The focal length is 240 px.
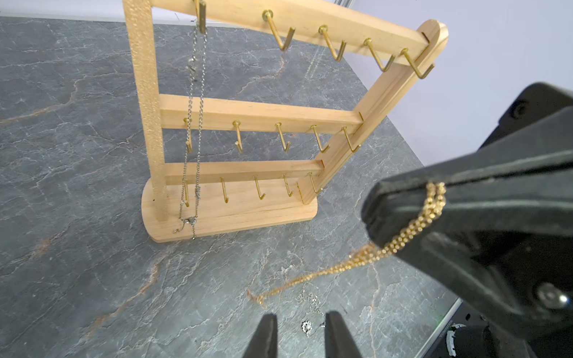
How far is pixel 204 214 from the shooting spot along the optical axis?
33.6 centimetres

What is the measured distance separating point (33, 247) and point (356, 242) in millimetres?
419

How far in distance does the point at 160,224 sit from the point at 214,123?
0.168 metres

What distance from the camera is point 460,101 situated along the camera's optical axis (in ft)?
1.837

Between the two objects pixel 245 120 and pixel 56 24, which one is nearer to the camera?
pixel 245 120

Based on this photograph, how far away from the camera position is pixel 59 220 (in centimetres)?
28.8

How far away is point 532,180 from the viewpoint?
0.173ft

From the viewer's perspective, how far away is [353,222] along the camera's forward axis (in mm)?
432

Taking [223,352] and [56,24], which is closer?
[223,352]

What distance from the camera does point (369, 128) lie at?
27.1 centimetres

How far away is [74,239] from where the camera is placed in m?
0.284

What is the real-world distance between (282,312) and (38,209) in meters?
0.307

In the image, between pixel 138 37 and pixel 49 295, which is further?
pixel 49 295

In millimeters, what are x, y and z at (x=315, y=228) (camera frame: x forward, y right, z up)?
(399, 48, -78)

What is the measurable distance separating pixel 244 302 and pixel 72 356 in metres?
0.169

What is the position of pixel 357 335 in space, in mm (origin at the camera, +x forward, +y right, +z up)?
(336, 102, -209)

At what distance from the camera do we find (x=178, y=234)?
31.6cm

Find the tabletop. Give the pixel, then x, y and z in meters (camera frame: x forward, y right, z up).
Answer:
(59, 237), at (0.280, -0.252, -0.062)
